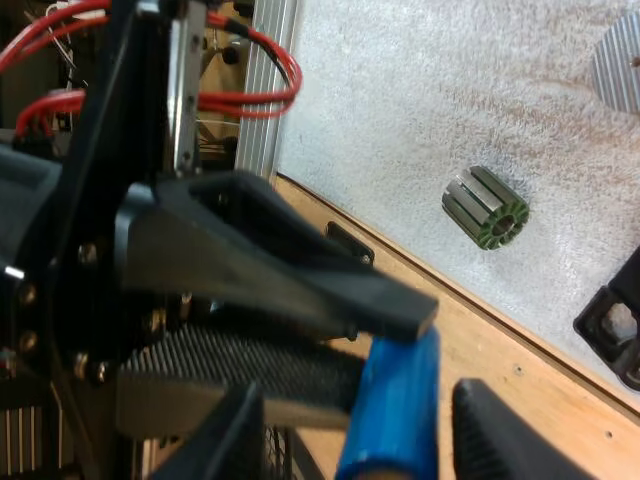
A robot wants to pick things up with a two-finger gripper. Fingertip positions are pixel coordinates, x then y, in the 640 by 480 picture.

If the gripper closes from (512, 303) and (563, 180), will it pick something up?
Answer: No

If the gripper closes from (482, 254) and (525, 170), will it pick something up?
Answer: Yes

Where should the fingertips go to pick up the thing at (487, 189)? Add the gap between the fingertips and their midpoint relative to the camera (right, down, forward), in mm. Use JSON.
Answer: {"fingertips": [[469, 256], [521, 143]], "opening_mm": 85, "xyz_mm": [110, -31, 403]}

